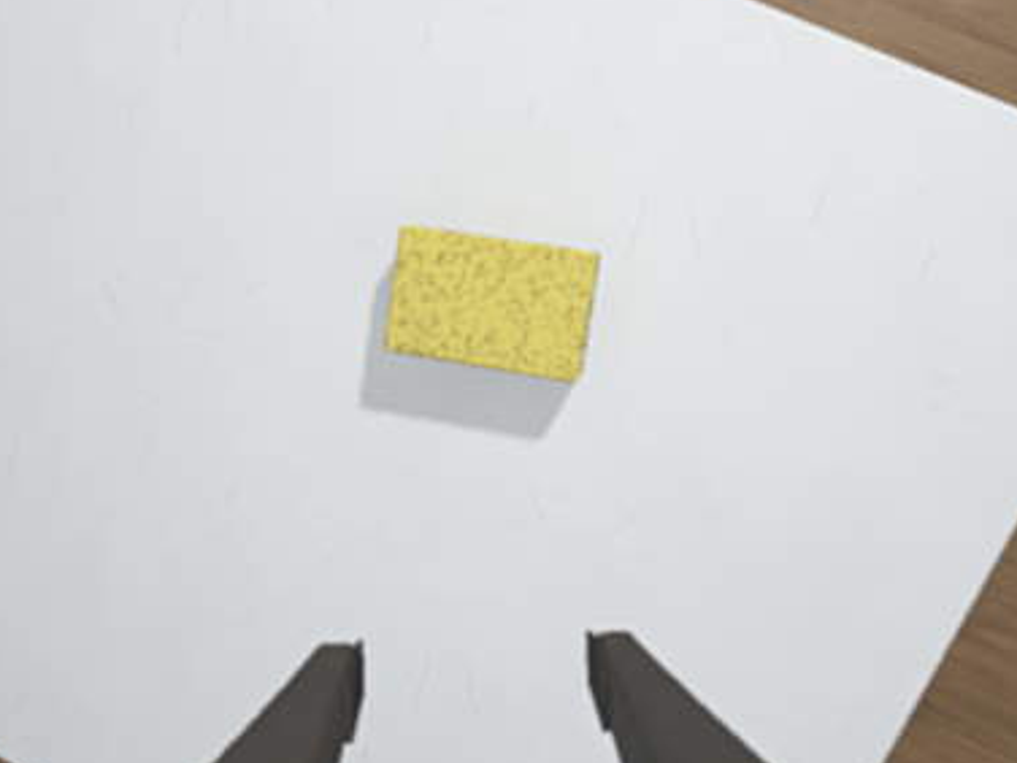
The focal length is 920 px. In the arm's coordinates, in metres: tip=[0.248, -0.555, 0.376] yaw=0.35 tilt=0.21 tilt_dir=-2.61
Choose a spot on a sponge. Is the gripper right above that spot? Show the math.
Sponge: pixel (490, 301)
Where the gripper would land: (601, 375)
Gap right in the picture: about -0.048 m
Gap up in the picture: about 0.038 m
Picture right, in the arm's axes = (cos(yaw), sin(yaw)) = (cos(0.35), sin(0.35)) = (0.939, 0.343)
Picture up, in the arm's axes = (-sin(yaw), cos(yaw)) = (-0.343, 0.939)
Move = gap right * picture right + gap up * picture up = -0.048 * (0.939, 0.343) + 0.038 * (-0.343, 0.939) = (-0.058, 0.019) m
Goal = tip + move = (0.248, -0.555) + (-0.058, 0.019) = (0.190, -0.536) m
Length of the move = sqrt((-0.058)^2 + 0.019^2) = 0.061 m
Lined up (within 0.02 m)? 0.061 >= 0.02, so no
